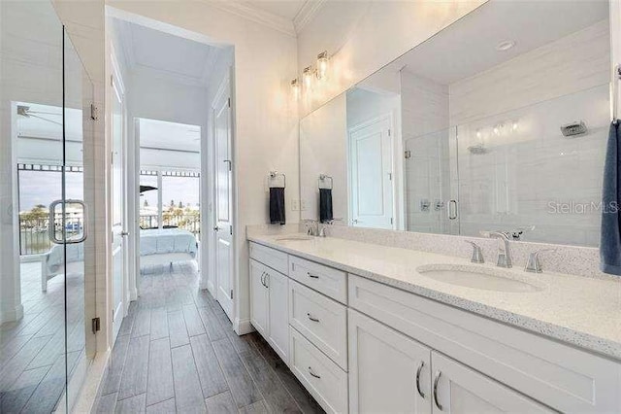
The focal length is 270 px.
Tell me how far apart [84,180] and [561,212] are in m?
2.73

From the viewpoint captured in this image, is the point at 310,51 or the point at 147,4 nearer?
the point at 147,4

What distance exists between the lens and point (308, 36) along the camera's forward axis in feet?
8.63

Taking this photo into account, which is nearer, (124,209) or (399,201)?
(399,201)

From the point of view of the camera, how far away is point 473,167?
1.36 metres

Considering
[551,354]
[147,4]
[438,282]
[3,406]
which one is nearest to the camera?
[551,354]

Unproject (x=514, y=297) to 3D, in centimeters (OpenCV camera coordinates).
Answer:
(57, 25, 76)

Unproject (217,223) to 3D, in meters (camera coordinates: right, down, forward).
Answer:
(-1.08, 0.19, 3.17)

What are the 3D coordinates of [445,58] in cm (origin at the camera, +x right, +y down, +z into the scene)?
(73, -80, 146)

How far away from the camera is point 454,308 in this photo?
81cm

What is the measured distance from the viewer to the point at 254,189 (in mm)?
2537

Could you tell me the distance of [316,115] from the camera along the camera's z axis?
2.55 metres

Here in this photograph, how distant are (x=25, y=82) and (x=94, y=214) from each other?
0.93 metres

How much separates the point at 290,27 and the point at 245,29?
480mm

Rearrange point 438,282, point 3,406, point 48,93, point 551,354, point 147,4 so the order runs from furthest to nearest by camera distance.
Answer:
1. point 147,4
2. point 48,93
3. point 3,406
4. point 438,282
5. point 551,354

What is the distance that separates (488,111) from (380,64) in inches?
33.4

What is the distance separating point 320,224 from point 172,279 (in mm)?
3122

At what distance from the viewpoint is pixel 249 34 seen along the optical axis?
8.39 feet

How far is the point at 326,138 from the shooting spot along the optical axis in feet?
8.14

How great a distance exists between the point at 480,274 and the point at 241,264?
6.22ft

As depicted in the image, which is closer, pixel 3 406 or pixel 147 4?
pixel 3 406

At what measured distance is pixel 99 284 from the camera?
2.01 metres

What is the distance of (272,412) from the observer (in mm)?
1494
